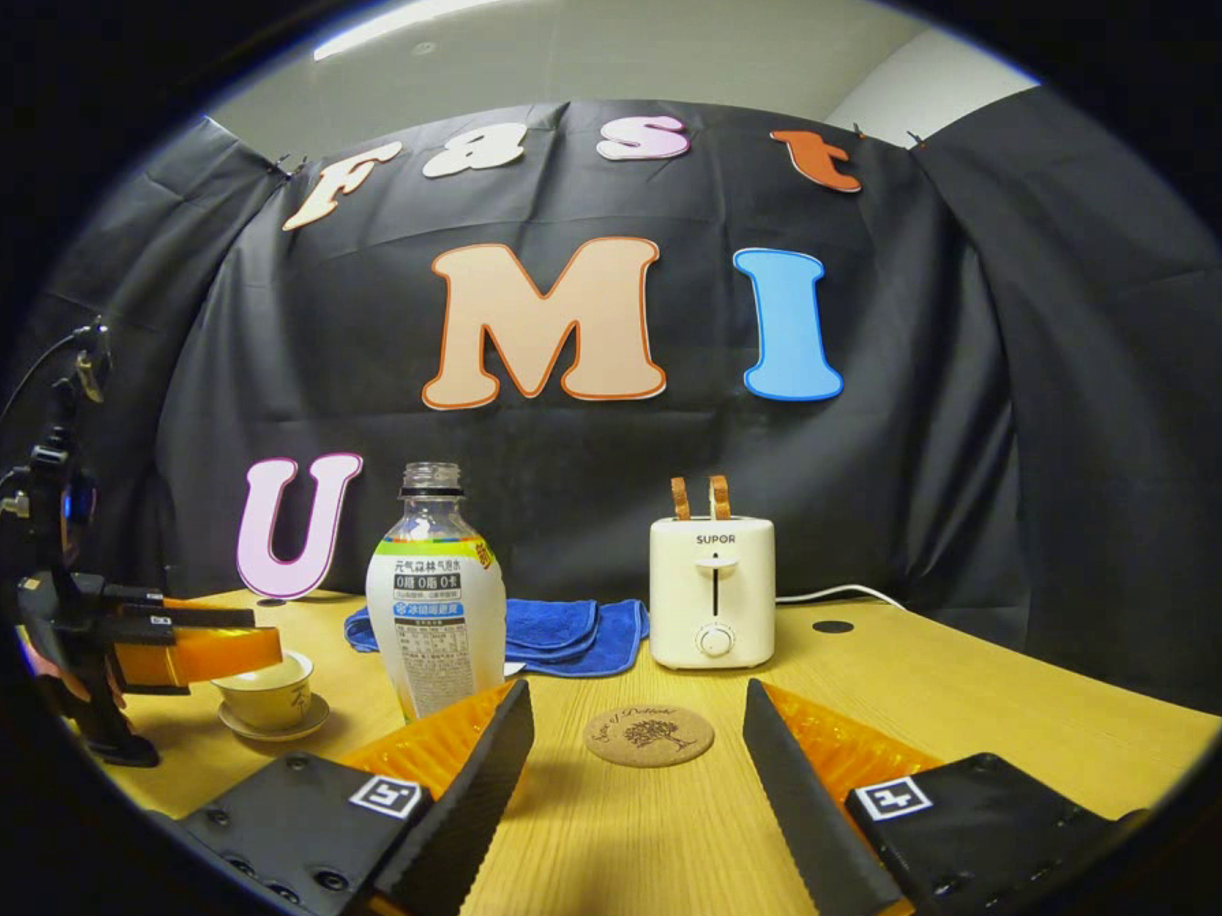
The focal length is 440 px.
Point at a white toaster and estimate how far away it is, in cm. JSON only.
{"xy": [710, 554], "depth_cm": 40.6}
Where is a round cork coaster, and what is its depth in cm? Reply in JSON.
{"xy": [643, 736], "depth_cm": 27.8}
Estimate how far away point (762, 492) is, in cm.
65.0
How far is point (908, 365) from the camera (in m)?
0.608
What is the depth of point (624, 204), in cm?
59.6
